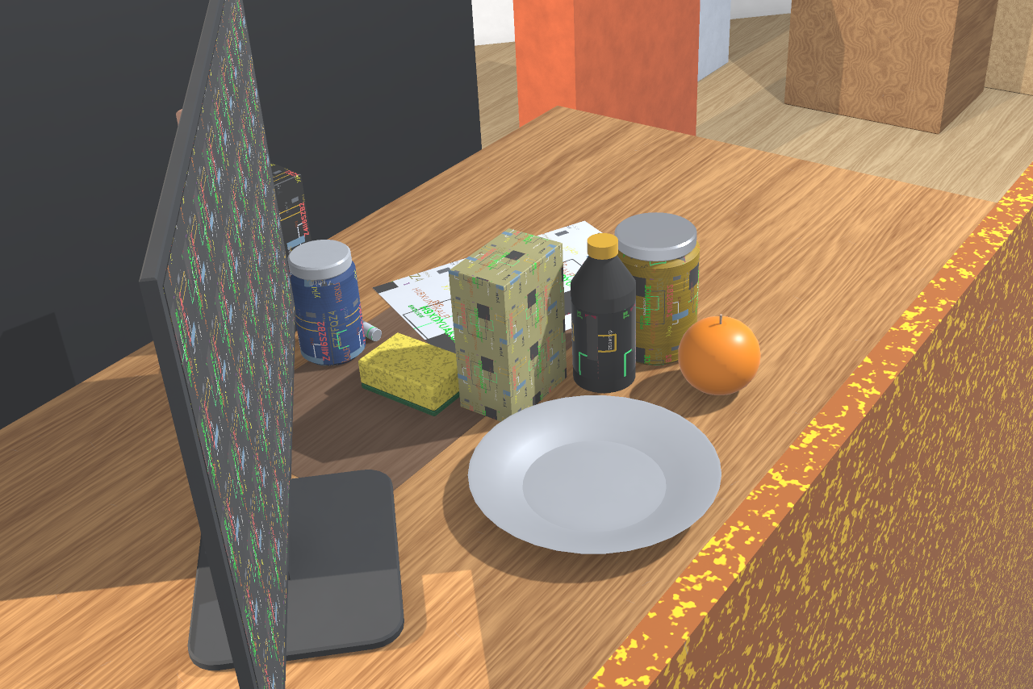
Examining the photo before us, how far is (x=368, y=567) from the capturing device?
3.346 feet

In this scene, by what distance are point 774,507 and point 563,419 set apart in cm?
64.1

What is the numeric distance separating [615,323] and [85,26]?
2.276 ft

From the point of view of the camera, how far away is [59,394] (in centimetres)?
148.5

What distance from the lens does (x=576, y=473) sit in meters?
1.121

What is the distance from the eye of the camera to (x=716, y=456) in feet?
3.618

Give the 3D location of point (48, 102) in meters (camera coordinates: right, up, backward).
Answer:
(-0.521, 0.269, -1.358)

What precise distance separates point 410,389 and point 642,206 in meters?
0.509

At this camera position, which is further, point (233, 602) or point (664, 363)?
point (664, 363)

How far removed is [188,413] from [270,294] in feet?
1.453

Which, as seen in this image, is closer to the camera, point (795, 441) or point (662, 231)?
point (795, 441)

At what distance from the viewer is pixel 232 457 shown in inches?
27.97

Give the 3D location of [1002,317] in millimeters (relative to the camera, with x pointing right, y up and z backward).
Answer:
(316, 18, -793)

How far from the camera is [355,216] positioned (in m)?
1.836

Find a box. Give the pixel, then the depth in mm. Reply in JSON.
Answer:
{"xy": [509, 323], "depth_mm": 1135}

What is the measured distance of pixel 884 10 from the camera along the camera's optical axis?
12.020 ft

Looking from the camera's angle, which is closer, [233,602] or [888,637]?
[233,602]

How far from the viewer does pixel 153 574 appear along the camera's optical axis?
104.1 centimetres
